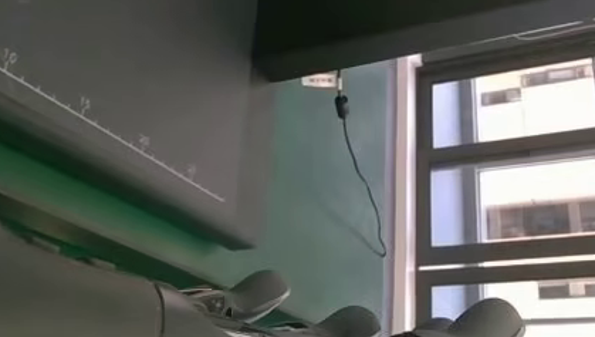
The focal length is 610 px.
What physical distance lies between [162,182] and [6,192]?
8.7cm

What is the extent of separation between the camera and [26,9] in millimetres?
294

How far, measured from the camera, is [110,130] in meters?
0.336

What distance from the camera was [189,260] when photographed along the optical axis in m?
0.423

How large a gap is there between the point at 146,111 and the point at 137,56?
3.2 centimetres

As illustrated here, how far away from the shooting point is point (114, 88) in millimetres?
341

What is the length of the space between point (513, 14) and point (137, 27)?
23.8 cm

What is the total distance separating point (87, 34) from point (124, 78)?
0.104ft

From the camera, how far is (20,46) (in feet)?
0.953

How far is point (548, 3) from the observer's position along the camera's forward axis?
380 mm

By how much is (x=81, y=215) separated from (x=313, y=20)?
0.729 feet

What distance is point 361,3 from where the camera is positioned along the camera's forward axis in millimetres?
449

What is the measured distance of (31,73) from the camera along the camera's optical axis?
0.294m

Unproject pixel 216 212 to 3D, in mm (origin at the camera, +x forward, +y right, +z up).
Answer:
(416, -53, -29)

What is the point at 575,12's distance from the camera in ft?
1.251

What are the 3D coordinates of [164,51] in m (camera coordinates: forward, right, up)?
(0.381, -0.080, 0.071)

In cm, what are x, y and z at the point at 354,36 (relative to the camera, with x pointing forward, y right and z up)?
(44.2, 4.2, 9.6)

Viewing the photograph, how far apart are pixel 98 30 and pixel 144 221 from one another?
11.8 cm
